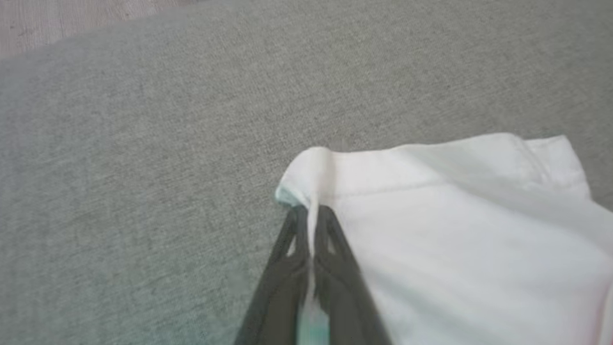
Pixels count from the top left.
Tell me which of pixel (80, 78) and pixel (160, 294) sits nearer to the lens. pixel (160, 294)
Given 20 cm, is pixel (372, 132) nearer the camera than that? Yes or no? yes
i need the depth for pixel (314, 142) around 11.7 cm
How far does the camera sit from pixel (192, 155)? around 11.5 cm
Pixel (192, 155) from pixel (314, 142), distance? around 4.5 cm
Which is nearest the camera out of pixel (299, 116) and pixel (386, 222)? pixel (386, 222)
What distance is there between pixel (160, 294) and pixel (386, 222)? around 7.5 cm
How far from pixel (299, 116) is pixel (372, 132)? around 2.9 cm
